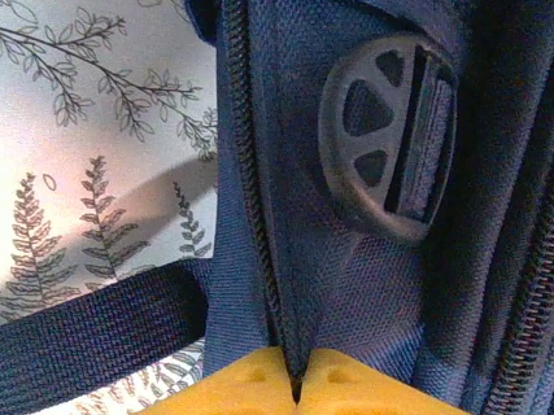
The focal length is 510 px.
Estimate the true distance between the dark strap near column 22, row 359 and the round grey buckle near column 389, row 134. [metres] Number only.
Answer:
0.112
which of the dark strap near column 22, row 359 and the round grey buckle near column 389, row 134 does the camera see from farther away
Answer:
dark strap
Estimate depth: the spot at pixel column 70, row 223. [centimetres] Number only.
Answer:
14.6
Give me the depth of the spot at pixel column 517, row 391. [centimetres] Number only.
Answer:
9.8
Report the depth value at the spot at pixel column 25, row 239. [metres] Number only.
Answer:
0.138
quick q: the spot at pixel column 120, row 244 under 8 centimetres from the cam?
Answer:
Nope
